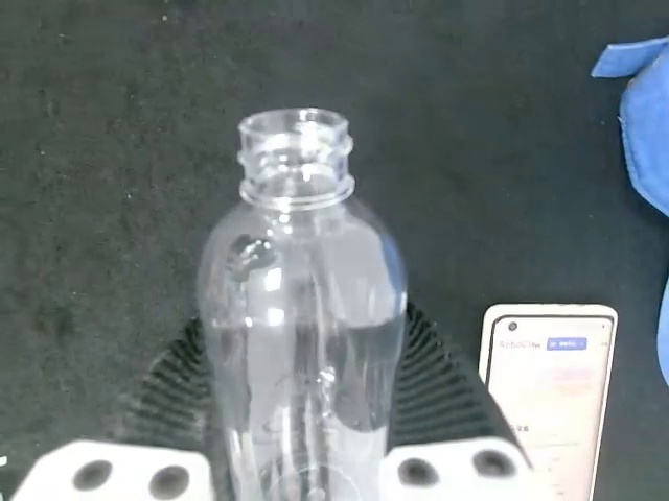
Query: The phone at pixel (548,386) is further than the surface at (125,284) by how much?
(A) 3.8 centimeters
(B) 1.9 centimeters
Result: A
Query: Which one is deeper in the image, the surface at (142,91) or the surface at (528,358)?
(A) the surface at (528,358)
(B) the surface at (142,91)
Result: A
Query: From where the camera stands, is the surface at (551,105) or the surface at (160,444) closer?
(A) the surface at (160,444)
(B) the surface at (551,105)
Result: A
Query: Check whether the distance from the camera to the surface at (464,263) is below 50 centimeters.
(A) Yes
(B) No
Result: A
Query: I want to know how far the surface at (467,304) is from the camera.
(A) 4.8 centimeters
(B) 24.4 centimeters
(C) 14.2 centimeters
(D) 8.2 centimeters
Result: B
Query: Say how far the phone at pixel (548,386) is from the surface at (551,105).
(A) 14.6 centimeters
(B) 4.4 centimeters
(C) 8.1 centimeters
(D) 2.4 centimeters
Result: A
Query: I want to know how far the surface at (160,444) is from the surface at (125,284).
(A) 14.8 centimeters
(B) 9.4 centimeters
Result: A
